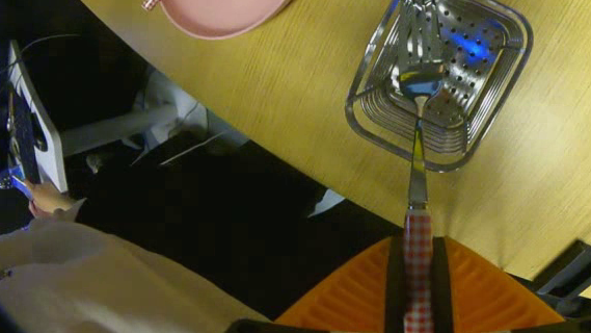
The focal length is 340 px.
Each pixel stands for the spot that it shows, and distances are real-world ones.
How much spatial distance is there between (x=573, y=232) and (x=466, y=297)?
241 mm

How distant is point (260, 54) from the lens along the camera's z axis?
11.94 inches

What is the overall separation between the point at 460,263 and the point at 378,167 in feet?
0.61

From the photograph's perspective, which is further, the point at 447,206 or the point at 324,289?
the point at 447,206

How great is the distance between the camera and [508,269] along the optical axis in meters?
0.28

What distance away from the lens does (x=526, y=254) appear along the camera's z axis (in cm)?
26.6

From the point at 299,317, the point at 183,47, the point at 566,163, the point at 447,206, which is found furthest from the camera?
the point at 183,47

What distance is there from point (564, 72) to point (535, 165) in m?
0.09

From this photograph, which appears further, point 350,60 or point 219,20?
point 219,20

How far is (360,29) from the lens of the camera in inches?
9.79

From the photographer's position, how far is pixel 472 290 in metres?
0.10

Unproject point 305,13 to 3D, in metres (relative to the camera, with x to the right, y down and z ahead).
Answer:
(0.001, -0.147, 0.265)

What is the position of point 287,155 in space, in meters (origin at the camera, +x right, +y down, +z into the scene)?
(-0.008, -0.012, 0.339)

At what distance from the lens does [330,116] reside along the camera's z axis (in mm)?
294

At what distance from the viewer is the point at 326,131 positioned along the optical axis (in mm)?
304

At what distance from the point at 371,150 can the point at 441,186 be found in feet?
0.23

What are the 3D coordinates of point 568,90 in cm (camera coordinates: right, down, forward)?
(20.1, -6.1, 18.8)

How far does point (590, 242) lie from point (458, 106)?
0.687 ft

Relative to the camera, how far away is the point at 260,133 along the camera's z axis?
1.126 ft

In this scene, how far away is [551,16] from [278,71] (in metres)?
0.24

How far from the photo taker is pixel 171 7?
12.54 inches

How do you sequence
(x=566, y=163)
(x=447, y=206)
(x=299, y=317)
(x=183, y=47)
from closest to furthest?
(x=299, y=317) → (x=566, y=163) → (x=447, y=206) → (x=183, y=47)

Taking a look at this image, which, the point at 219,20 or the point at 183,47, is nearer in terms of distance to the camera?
the point at 219,20
